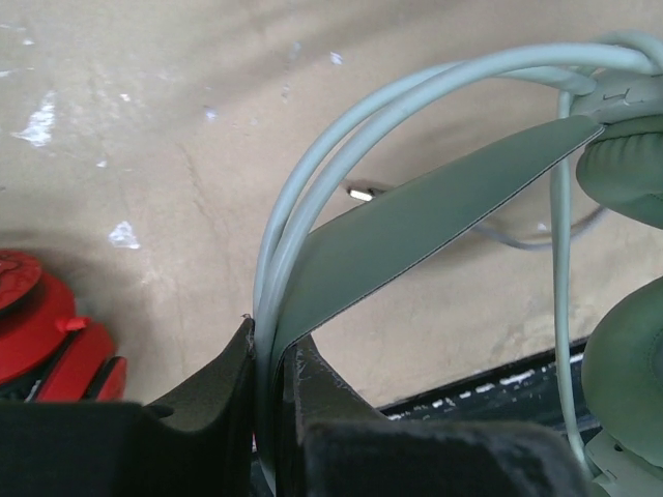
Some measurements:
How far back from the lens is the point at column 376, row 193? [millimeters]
262 mm

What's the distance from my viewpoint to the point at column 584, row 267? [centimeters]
30.7 cm

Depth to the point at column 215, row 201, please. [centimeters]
24.8 cm

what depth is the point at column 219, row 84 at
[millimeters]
226 mm

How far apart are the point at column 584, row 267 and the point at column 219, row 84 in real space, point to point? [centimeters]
26.0 cm

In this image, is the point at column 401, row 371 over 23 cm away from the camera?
Yes

